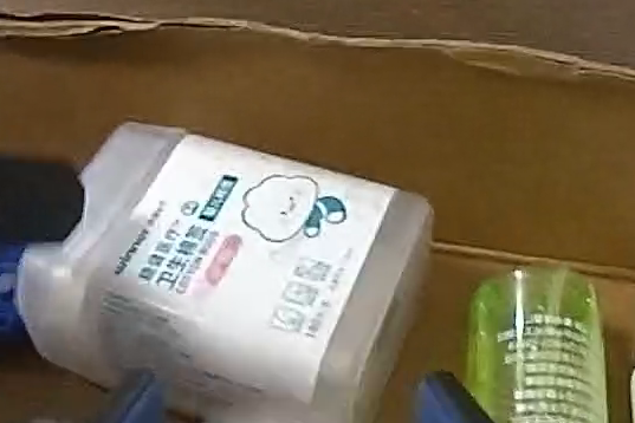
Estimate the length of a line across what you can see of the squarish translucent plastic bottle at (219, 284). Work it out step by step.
Physical size ≈ 6.4 cm
Edges: (186, 413), (255, 151)
Apparent size = √((255 - 186)² + (413 - 151)²) = 271 px
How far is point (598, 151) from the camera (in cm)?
20.3
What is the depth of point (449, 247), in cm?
23.8
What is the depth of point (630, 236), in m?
0.216
